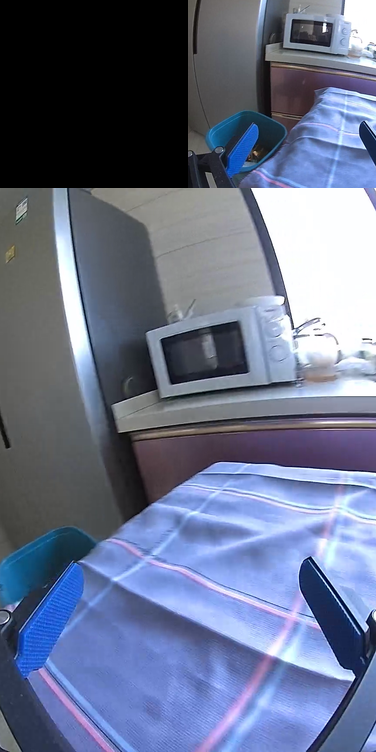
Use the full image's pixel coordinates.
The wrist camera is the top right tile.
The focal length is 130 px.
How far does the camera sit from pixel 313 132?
0.25 metres

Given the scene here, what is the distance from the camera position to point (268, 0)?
53.7 cm

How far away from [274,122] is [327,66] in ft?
1.39

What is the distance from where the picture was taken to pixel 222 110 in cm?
80.6

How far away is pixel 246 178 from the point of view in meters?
0.18

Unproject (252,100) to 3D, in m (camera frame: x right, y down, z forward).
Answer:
(-0.170, 0.035, 0.704)

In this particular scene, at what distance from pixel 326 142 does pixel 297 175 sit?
0.299 ft

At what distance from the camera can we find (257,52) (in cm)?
59.6

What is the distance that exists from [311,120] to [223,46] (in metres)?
0.60

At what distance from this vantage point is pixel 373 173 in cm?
14.4

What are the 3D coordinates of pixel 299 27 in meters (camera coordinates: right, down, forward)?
(0.102, -0.443, 0.753)

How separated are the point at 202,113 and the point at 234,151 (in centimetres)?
104.7

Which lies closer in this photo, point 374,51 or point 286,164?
point 286,164

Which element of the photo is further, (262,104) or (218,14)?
(262,104)

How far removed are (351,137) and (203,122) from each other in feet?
3.73

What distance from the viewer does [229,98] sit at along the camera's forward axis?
2.445 ft

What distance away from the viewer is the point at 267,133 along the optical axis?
1.307 feet

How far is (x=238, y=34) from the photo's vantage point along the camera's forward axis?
0.56 m

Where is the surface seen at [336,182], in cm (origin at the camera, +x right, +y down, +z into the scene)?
(7.7, 14.2, 14.8)

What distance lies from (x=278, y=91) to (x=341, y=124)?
51.0 cm

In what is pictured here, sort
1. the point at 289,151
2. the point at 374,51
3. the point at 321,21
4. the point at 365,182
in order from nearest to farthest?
1. the point at 365,182
2. the point at 289,151
3. the point at 321,21
4. the point at 374,51

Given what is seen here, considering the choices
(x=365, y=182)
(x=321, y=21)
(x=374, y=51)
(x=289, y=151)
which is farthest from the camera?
(x=374, y=51)

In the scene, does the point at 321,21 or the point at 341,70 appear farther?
the point at 321,21
